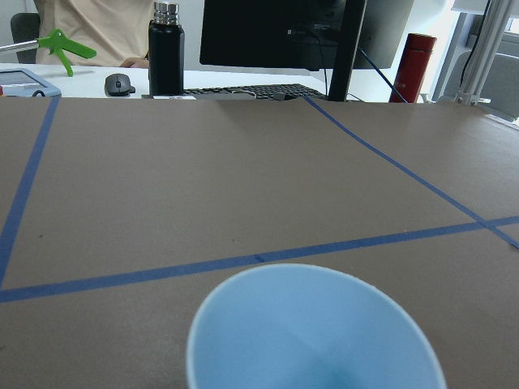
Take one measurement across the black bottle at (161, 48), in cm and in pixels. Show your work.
Actual size ≈ 6.8 cm
Opposite edges: (148, 48), (183, 48)
Size in pixels = 183 − 148 = 35 px
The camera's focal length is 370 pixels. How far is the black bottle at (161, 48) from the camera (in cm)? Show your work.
Distance from the camera = focal length × actual size / size in pixels = 370 × 6.8 / 35 = 71.9 cm
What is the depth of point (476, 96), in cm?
78.3
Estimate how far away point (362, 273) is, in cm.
27.5
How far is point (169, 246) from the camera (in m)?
0.276
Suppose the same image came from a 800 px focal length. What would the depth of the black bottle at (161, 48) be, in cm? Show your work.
Distance from the camera = focal length × actual size / size in pixels = 800 × 6.8 / 35 = 155.4 cm
